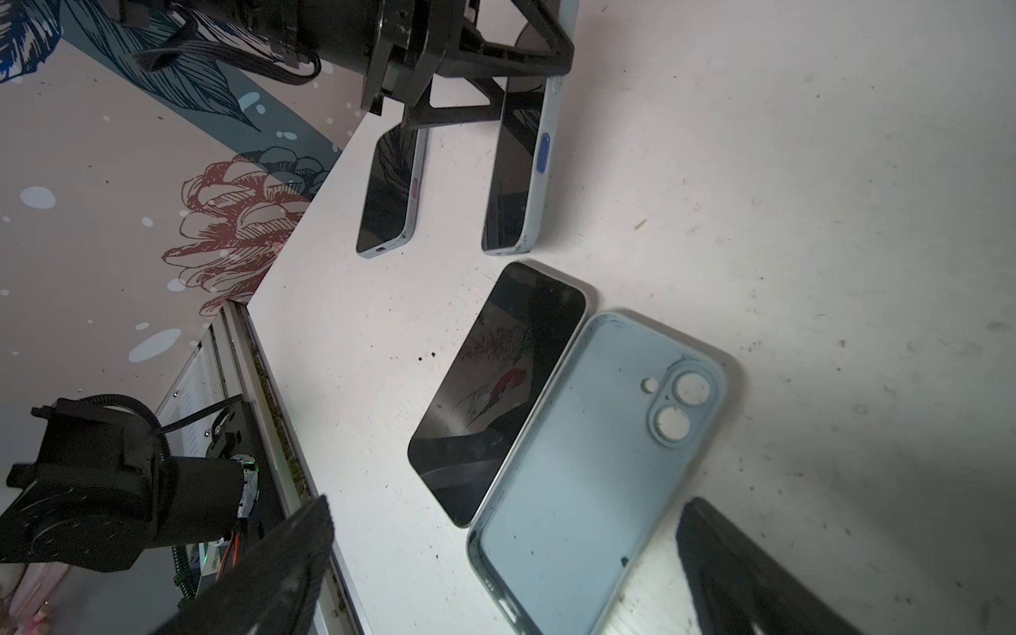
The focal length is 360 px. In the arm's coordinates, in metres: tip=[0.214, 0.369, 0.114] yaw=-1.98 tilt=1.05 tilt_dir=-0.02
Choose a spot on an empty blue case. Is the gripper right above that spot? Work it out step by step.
Empty blue case: at (582, 472)
Where the gripper would land: (616, 509)
Error right in the picture ≈ -0.014 m
Error up in the picture ≈ 0.016 m
Picture right, in the arm's axes = (cos(yaw), sin(yaw)) = (cos(-1.98), sin(-1.98)) = (-0.398, -0.917)
Picture up, in the arm's axes = (-sin(yaw), cos(yaw)) = (0.917, -0.398)
Move = error right × picture right + error up × picture up = -0.014 × (-0.398, -0.917) + 0.016 × (0.917, -0.398) = (0.020, 0.006) m
Goal = tip + move = (0.214, 0.369) + (0.020, 0.006) = (0.234, 0.375) m
Distance to move = √(0.020² + 0.006²) = 0.021 m
Lined up (within 0.02 m)? 0.021 ≥ 0.02, so no
